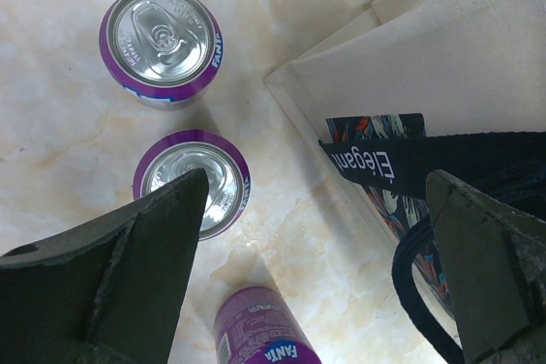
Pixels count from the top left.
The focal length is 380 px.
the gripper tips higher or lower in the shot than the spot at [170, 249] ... higher
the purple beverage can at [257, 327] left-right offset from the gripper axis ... 4.0 centimetres to the left
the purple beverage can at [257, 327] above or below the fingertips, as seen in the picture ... below
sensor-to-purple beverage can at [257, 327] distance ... 25.5 centimetres
